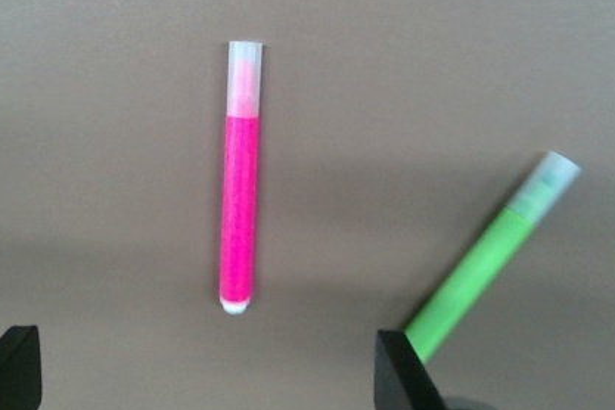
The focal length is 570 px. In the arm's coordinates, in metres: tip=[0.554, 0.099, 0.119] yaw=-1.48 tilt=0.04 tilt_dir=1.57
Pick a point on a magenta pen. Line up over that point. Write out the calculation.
Magenta pen: pixel (241, 180)
Where the gripper would land: (236, 232)
Offset right in the picture ≈ 0.003 m
Offset up in the picture ≈ 0.026 m
Picture right, in the arm's axes = (cos(yaw), sin(yaw)) = (cos(-1.48), sin(-1.48)) = (0.091, -0.996)
Picture up, in the arm's axes = (-sin(yaw), cos(yaw)) = (0.996, 0.091)
Move = offset right * picture right + offset up * picture up = 0.003 * (0.091, -0.996) + 0.026 * (0.996, 0.091) = (0.026, -0.001) m
Goal = tip + move = (0.554, 0.099) + (0.026, -0.001) = (0.580, 0.098) m
Distance to move = sqrt(0.026^2 + (-0.001)^2) = 0.026 m
Lined up already (within 0.02 m)? 0.026 >= 0.02, so no
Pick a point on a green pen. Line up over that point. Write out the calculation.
Green pen: pixel (491, 258)
Where the gripper would land: (236, 232)
Offset right in the picture ≈ 0.124 m
Offset up in the picture ≈ -0.013 m
Picture right, in the arm's axes = (cos(yaw), sin(yaw)) = (cos(-1.48), sin(-1.48)) = (0.091, -0.996)
Picture up, in the arm's axes = (-sin(yaw), cos(yaw)) = (0.996, 0.091)
Move = offset right * picture right + offset up * picture up = 0.124 * (0.091, -0.996) + (-0.013) * (0.996, 0.091) = (-0.002, -0.125) m
Goal = tip + move = (0.554, 0.099) + (-0.002, -0.125) = (0.552, -0.026) m
Distance to move = sqrt((-0.002)^2 + (-0.125)^2) = 0.125 m
Lined up already (within 0.02 m)? 0.125 >= 0.02, so no
